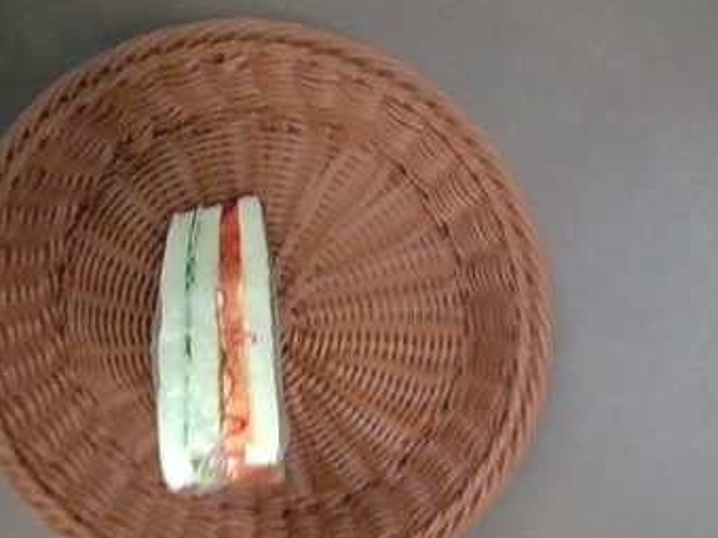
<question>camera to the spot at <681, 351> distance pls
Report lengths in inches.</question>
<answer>17.2 in</answer>
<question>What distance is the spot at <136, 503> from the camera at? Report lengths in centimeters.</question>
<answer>44.0 cm</answer>
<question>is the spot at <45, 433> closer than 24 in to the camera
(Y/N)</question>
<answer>Y</answer>
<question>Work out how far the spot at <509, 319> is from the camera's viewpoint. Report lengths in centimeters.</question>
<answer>39.8 cm</answer>
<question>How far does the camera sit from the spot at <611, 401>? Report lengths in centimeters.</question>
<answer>44.4 cm</answer>
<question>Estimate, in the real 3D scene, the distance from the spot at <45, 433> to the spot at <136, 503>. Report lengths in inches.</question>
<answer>2.4 in</answer>
